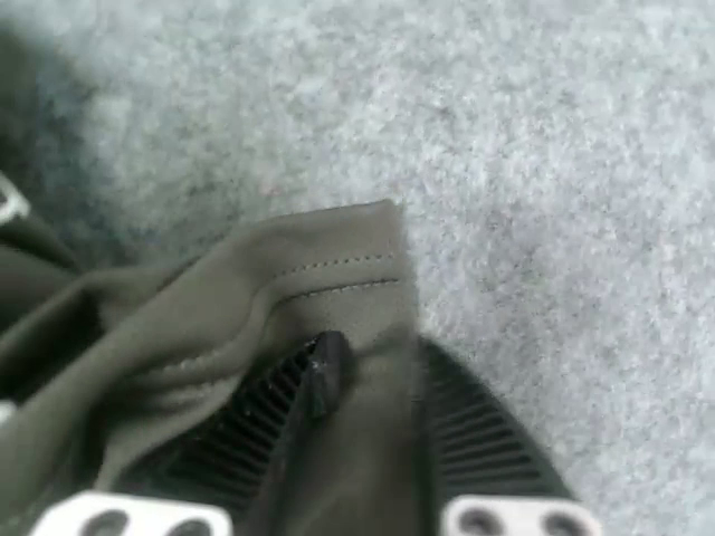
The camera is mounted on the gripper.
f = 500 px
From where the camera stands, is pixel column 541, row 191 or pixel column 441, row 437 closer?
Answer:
pixel column 441, row 437
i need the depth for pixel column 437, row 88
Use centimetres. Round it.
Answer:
12 centimeters
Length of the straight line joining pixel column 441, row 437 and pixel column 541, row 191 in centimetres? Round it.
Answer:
7 centimeters
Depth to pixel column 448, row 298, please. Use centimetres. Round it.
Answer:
13 centimeters
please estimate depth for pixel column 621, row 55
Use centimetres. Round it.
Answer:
14 centimeters
